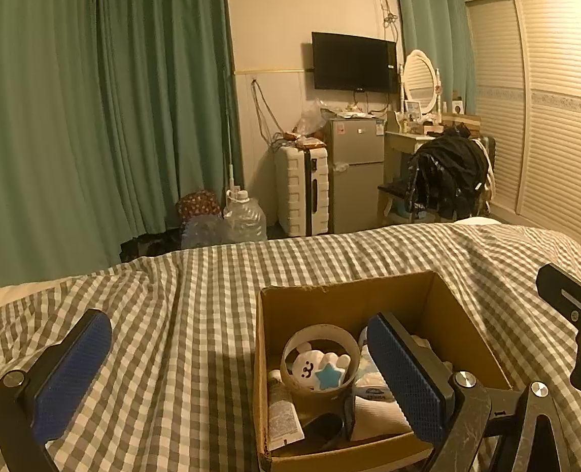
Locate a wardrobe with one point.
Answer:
(555, 105)

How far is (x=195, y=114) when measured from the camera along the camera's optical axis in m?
2.08

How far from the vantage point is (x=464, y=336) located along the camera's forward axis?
28.5 centimetres

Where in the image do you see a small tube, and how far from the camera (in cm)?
(282, 414), 26.3 cm

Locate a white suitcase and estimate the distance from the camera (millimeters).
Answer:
(302,191), 1934 millimeters

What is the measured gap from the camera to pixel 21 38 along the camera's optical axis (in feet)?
2.11

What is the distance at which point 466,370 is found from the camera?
27.1 centimetres

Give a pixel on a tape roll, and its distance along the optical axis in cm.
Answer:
(318, 339), 34.3 cm

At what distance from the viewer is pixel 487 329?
0.36 m

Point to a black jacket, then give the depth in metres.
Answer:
[449, 176], 1.324 metres

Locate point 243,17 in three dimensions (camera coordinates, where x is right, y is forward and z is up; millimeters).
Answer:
(-270, 1817, 1560)

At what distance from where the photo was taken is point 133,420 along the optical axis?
0.23 metres

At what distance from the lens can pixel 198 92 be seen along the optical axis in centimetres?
201.4

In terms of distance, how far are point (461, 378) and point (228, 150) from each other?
229.6 cm

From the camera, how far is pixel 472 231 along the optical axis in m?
0.64

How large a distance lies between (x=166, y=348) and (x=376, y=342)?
307 millimetres

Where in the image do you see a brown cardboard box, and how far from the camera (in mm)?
(352, 297), 348 mm

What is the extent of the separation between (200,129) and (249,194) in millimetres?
614

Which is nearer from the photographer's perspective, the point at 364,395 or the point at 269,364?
the point at 364,395

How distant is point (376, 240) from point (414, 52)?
2.34 metres

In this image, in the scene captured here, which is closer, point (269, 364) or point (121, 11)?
point (269, 364)

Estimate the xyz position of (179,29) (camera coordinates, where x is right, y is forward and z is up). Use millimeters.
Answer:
(-731, 1770, 1477)

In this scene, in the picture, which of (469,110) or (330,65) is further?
(469,110)
